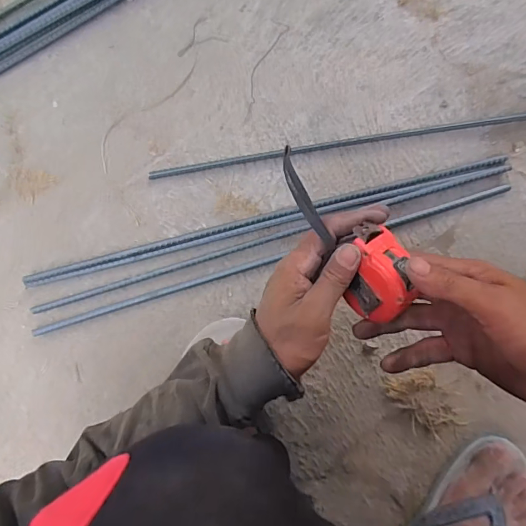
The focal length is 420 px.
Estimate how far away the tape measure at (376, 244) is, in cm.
33.1
